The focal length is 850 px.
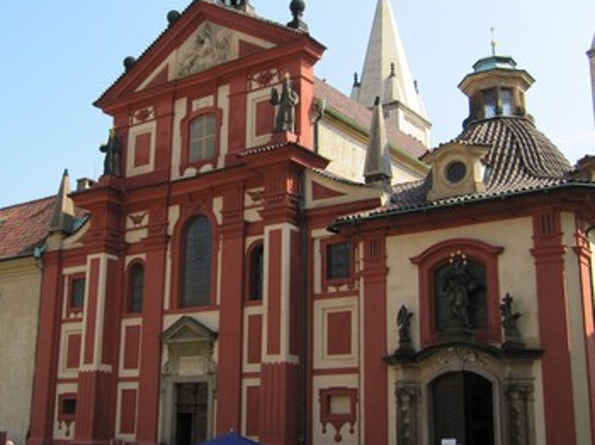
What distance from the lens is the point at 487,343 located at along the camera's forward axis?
70.9 feet

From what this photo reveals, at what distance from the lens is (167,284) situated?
29456mm

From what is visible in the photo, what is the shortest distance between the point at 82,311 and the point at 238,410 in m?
8.40

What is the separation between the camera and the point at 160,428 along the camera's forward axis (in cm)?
2799

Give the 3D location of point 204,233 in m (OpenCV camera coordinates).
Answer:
(-3.22, 0.38, 29.26)

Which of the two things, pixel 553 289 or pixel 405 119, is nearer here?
pixel 553 289

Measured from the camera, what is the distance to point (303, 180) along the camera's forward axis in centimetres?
2739

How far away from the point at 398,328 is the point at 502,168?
552cm

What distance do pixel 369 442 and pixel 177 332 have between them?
8410 mm

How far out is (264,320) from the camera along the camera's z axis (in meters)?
26.2

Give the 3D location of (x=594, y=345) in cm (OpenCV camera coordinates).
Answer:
(731, 304, 2119)

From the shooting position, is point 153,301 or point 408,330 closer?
point 408,330

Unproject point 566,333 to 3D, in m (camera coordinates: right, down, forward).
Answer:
(6.53, 2.71, 20.83)

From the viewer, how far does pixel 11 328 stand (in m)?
33.6

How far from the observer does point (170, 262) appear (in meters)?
29.7

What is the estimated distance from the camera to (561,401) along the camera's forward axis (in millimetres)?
20450

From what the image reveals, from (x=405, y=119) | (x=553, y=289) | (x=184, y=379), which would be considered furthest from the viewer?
(x=405, y=119)

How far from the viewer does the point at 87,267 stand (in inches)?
1227

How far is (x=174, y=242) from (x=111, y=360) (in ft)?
15.8

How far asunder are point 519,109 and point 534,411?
11928 millimetres

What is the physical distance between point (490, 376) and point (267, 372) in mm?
7033

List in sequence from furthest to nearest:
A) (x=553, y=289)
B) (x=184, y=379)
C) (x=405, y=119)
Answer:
1. (x=405, y=119)
2. (x=184, y=379)
3. (x=553, y=289)
